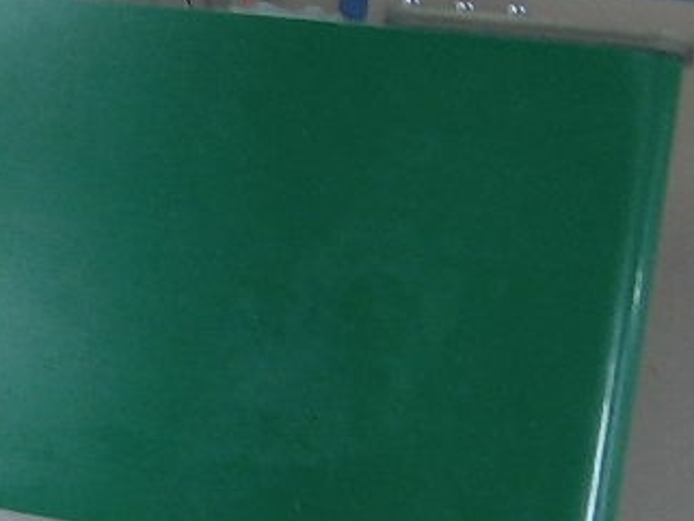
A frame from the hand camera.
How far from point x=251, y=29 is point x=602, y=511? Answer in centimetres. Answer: 16.4 cm
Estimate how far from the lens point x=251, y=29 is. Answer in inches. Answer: 11.3 in
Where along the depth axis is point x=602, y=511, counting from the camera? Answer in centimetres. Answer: 26.9 cm
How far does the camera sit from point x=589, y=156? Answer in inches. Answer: 10.9 in
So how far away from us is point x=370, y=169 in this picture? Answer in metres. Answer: 0.284 m
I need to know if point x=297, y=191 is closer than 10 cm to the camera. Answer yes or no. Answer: no
